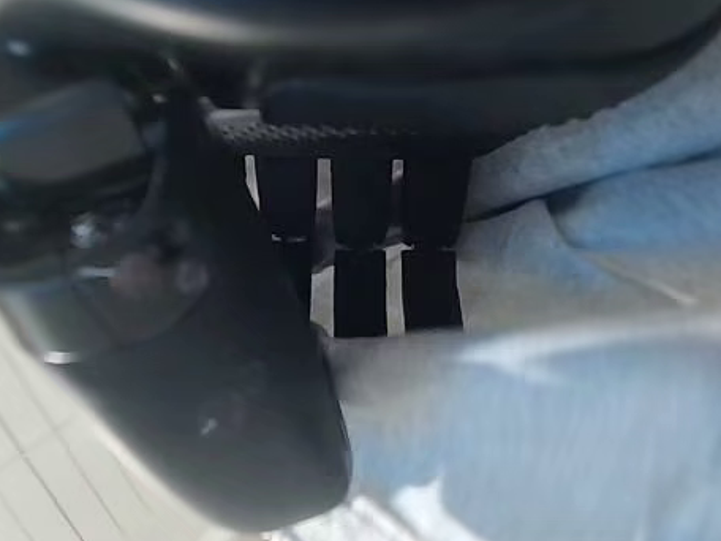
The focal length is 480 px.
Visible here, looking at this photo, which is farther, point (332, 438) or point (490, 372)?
point (490, 372)

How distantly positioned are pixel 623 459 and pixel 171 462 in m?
0.094

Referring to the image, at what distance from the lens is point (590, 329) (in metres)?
0.116

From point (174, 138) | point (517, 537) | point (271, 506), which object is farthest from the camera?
point (517, 537)

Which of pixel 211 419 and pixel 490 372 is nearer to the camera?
pixel 211 419

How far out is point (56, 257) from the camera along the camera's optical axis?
1.84 inches

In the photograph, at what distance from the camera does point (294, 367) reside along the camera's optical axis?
0.065m

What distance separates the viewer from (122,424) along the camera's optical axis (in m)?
0.058

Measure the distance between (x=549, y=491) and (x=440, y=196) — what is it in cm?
6.9

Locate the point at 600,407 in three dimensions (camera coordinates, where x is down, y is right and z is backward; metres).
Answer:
(0.030, 0.053, -0.110)

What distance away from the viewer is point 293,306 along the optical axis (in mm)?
64

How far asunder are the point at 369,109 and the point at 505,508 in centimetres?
9.1

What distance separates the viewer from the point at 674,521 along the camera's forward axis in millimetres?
101

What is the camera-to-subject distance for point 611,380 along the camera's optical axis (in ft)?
0.364

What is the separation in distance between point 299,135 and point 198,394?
4.3 cm

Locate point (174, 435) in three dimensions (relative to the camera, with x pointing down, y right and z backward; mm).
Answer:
(22, -24, -60)

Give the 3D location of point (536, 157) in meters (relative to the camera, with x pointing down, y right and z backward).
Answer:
(-0.023, 0.036, -0.104)

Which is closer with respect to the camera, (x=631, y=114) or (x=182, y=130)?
(x=182, y=130)

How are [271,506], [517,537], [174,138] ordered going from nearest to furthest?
1. [174,138]
2. [271,506]
3. [517,537]

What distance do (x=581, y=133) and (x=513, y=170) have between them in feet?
0.048

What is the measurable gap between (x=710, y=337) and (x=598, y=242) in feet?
0.106

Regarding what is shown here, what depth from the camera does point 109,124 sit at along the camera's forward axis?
48mm

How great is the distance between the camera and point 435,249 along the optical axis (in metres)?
0.115
